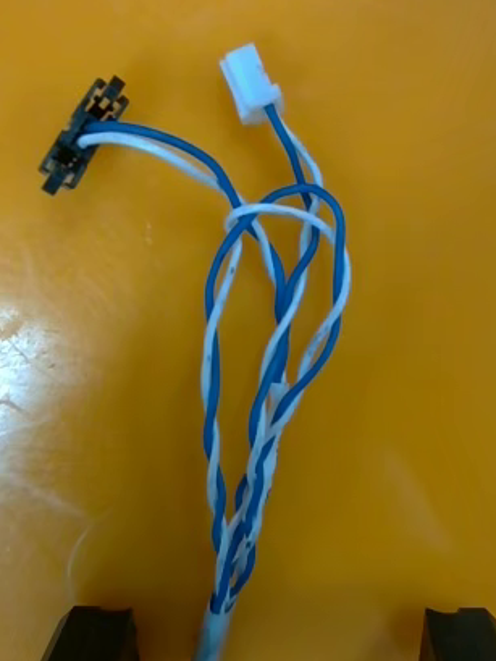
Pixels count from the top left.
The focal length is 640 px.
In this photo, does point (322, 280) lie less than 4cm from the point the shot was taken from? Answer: No.
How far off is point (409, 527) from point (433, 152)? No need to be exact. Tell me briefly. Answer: ~6cm
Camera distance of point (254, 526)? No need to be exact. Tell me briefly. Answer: About 10cm from the camera.
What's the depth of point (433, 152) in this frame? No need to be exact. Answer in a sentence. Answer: Point (433, 152) sits about 9cm away.
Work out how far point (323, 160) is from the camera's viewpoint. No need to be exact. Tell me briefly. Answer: Depth: 9cm.
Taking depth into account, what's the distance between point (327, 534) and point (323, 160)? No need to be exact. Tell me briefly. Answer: Close to 6cm.
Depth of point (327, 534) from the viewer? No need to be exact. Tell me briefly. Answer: Approximately 10cm.
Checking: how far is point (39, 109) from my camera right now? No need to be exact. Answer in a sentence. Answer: Point (39, 109) sits about 8cm away.
